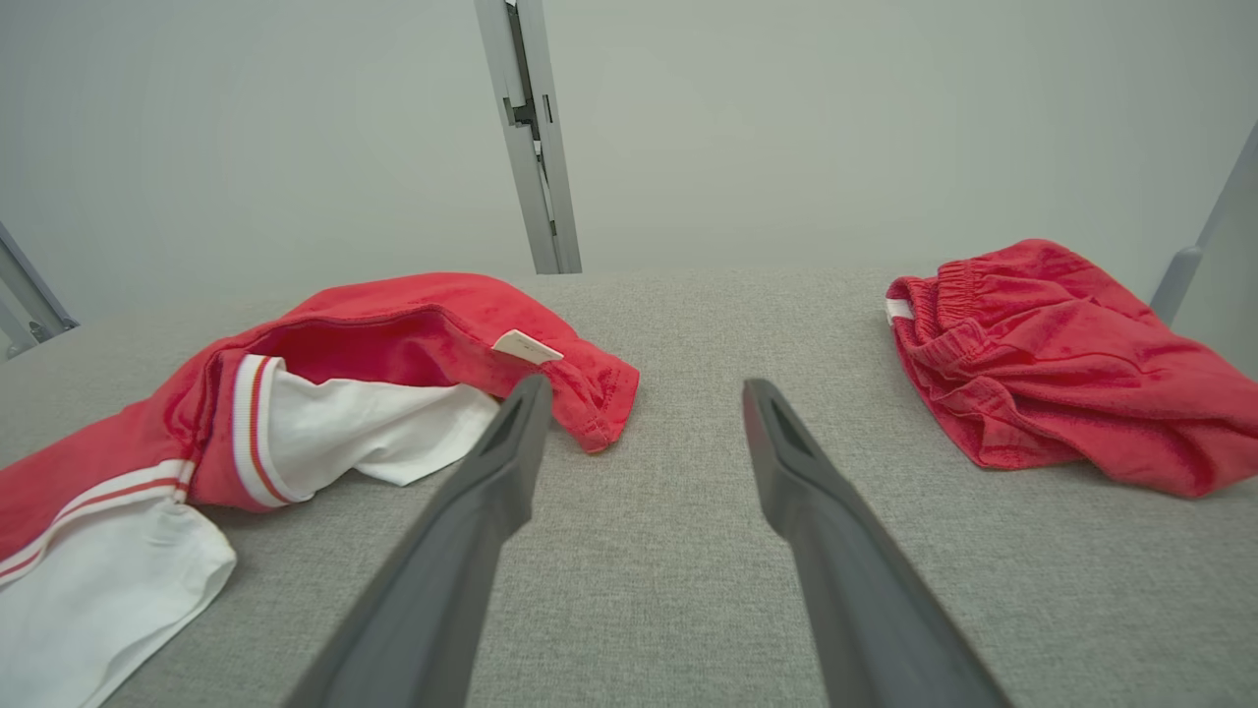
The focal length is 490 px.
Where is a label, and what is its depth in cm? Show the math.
Pixel: (513, 342)
Edges: (500, 337), (560, 359)
Size in the image = √((560 - 500)² + (359 - 337)²) = 64 px
Actual size ≈ 3.1 cm
Distance from the camera = focal length · actual size / size in the image = 490 · 3.1 / 64 = 23.7 cm
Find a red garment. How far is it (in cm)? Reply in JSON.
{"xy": [1055, 375], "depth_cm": 22.0}
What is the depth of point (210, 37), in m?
0.636
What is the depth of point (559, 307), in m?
0.397
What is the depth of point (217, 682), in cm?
18.0
